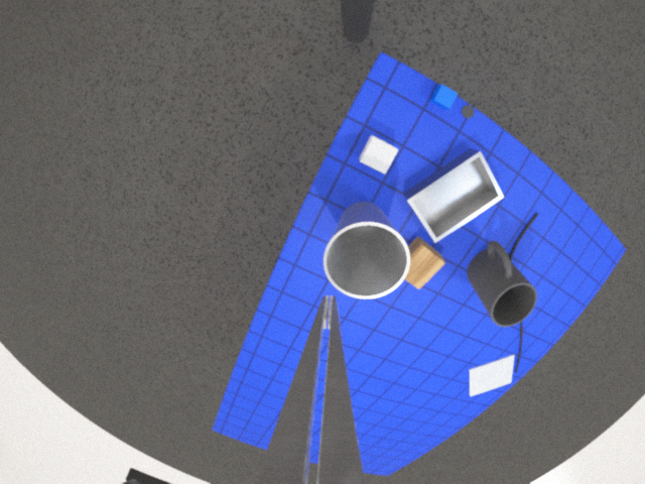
### What distance separates the surface at column 244, row 265 from the camera in centimetres? Round it. Spell it out.
One hundred thirty-one centimetres.

### what is distance of the block near column 378, row 154 to the camera
Answer in centimetres. Round it. Spell it out.
Thirty-three centimetres.

### The mug near column 497, row 282 and the surface at column 531, row 265: which is further from the camera?
The surface at column 531, row 265.

### Need to know the nearer one: the tray near column 454, row 194 or the surface at column 539, row 371.
The tray near column 454, row 194.

